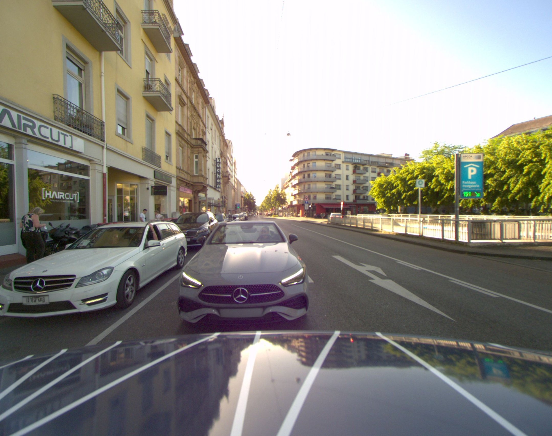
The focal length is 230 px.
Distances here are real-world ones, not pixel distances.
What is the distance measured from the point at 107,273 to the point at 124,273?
0.94ft

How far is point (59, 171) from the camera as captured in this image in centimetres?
1028

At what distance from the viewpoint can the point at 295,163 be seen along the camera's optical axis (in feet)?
216

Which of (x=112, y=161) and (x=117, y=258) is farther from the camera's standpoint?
(x=112, y=161)

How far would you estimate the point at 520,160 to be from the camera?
19.0 m

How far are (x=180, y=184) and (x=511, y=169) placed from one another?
85.2ft

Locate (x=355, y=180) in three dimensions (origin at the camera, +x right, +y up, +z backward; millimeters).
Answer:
(21935, 10555, -66845)

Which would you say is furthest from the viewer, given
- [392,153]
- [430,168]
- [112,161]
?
[392,153]

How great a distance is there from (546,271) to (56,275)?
11.6m

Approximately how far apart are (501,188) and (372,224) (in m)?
11.6

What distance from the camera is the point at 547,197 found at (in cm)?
1654

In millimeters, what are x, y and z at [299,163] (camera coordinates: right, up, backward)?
(6407, 15205, -65581)

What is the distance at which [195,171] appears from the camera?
23356 mm

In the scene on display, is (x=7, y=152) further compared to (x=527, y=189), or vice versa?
(x=527, y=189)

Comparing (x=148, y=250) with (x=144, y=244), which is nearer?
(x=148, y=250)

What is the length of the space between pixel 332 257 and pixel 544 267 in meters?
5.99

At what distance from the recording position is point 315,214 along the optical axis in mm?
61071

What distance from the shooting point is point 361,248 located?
1068 cm

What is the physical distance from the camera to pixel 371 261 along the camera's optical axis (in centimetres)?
789

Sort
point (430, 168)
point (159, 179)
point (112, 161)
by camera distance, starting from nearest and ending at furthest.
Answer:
1. point (112, 161)
2. point (159, 179)
3. point (430, 168)

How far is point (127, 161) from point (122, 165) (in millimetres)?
544

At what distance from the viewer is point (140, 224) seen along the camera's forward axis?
1242 cm

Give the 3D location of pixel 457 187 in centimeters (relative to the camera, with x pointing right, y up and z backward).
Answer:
(791, 133, -1087)
